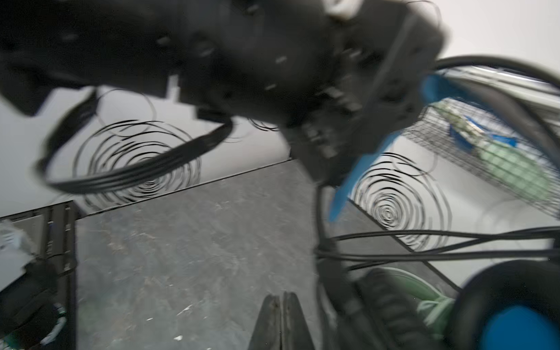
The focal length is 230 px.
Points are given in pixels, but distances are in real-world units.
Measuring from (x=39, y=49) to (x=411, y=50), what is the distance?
0.348ft

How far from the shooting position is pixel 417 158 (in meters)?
0.616

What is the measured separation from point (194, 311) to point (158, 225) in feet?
0.764

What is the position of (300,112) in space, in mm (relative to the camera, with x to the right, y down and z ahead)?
(9, -26, 100)

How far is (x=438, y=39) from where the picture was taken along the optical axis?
0.074 metres

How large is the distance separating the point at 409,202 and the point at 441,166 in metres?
0.127

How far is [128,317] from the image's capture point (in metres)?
0.402

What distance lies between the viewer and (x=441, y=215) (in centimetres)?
59.2

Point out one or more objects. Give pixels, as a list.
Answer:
- mint headset [419, 291]
- black headset [521, 343]

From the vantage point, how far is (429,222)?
0.617 meters

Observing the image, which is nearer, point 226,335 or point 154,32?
point 154,32

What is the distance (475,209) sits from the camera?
20.88 inches

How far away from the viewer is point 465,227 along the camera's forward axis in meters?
0.552

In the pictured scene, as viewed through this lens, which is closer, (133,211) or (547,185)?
(547,185)

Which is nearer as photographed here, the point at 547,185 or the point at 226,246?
the point at 547,185

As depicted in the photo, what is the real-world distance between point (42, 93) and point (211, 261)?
493 millimetres

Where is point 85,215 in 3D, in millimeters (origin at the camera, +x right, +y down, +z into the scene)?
(-522, 101, 608)

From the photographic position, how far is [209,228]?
1.911ft
